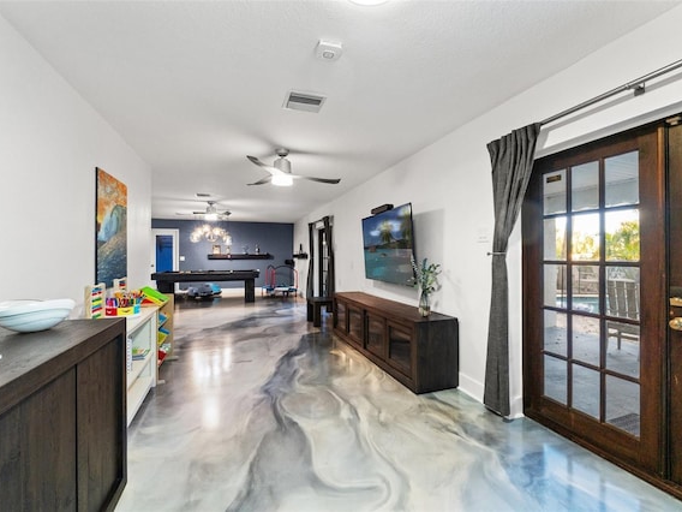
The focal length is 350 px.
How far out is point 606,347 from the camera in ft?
6.86

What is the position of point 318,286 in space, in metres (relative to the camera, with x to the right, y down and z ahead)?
(-0.56, 0.80, 9.02)

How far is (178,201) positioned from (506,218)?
277 inches

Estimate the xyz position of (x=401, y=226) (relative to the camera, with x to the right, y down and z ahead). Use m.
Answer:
(0.71, -0.34, 3.97)

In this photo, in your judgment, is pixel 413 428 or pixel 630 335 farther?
pixel 413 428

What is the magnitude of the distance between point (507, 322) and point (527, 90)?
1.73 meters

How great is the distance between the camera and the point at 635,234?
193cm

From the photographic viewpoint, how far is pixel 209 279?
29.0 ft

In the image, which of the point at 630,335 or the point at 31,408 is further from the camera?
the point at 630,335

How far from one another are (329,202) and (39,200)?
5964 millimetres

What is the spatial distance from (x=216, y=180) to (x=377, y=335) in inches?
141

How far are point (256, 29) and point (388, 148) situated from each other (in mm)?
2275

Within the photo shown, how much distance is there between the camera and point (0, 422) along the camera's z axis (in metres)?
0.98

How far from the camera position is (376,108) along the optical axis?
2848 mm

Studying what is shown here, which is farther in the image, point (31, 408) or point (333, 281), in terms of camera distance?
point (333, 281)

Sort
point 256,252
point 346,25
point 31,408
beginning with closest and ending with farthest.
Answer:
point 31,408 → point 346,25 → point 256,252

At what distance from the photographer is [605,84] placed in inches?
77.0

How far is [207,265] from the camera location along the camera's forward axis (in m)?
11.5

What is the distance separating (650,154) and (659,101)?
0.97ft

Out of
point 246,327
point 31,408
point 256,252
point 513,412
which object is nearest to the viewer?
point 31,408

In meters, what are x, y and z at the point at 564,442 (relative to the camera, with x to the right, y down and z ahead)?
(1.52, 1.26, 2.26)

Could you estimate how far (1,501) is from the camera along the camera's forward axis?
975 mm

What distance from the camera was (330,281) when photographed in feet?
25.0
